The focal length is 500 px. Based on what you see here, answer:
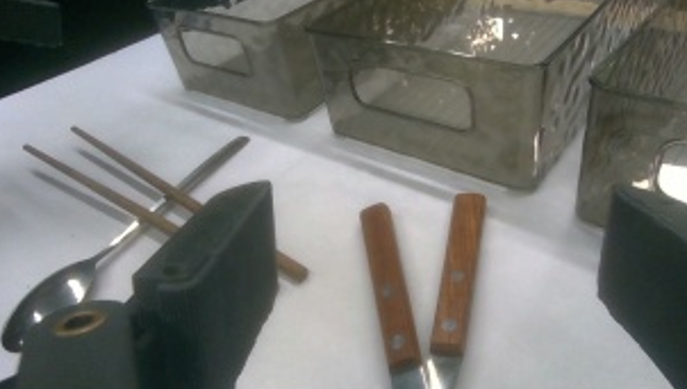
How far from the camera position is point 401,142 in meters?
0.305

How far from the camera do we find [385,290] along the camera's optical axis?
218 mm

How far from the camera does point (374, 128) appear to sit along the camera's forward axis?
315 millimetres

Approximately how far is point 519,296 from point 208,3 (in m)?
0.373

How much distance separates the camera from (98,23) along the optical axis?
24.10 inches

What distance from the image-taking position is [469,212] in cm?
24.8

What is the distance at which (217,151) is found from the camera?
1.188 ft

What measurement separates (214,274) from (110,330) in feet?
0.051

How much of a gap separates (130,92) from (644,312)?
0.473m

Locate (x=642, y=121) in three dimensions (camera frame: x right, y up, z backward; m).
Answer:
(0.119, 0.029, -0.185)

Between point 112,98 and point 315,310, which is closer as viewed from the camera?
point 315,310

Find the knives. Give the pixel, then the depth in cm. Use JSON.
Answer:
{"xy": [456, 283], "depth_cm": 21.3}

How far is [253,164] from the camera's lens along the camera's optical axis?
339mm

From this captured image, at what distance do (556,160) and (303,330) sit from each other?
0.170 m

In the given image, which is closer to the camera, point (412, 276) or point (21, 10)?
point (412, 276)

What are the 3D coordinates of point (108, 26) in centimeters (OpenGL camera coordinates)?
(-28.3, 20.4, -61.9)

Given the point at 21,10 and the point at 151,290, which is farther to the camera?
the point at 21,10

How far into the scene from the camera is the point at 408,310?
0.208m
